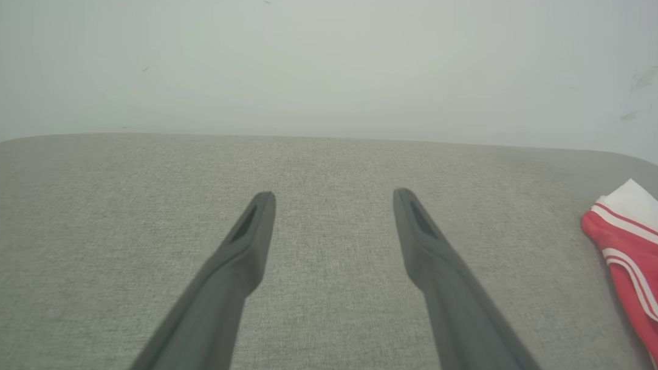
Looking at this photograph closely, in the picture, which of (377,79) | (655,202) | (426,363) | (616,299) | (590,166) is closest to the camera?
(426,363)

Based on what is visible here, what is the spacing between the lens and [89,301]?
20.1 cm

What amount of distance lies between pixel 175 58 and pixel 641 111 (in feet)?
3.406

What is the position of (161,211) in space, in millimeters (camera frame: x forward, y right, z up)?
(274, -148, -24)

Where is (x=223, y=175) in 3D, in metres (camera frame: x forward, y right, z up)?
(0.329, -0.113, 0.011)

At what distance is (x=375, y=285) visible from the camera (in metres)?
0.222

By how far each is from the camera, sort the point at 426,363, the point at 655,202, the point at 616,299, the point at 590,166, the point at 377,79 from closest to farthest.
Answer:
the point at 426,363
the point at 616,299
the point at 655,202
the point at 590,166
the point at 377,79

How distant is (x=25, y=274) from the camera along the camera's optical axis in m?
0.215

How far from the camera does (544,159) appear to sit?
434mm

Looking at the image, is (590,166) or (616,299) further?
(590,166)

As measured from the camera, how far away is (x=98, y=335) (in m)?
0.184

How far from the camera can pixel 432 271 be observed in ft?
0.246

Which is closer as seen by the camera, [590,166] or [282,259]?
[282,259]

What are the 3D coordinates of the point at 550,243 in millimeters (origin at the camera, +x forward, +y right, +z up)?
(270, 212, -56)

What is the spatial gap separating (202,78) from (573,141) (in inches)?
32.90

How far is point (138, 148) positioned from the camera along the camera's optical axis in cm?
38.4

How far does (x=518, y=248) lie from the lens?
0.859 feet

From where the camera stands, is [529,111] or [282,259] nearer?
[282,259]

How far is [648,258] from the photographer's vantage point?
236 mm

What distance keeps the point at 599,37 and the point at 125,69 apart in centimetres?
90.5

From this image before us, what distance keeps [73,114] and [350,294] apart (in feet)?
2.053

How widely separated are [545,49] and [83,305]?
768mm

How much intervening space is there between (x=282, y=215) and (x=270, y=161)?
10.6 cm
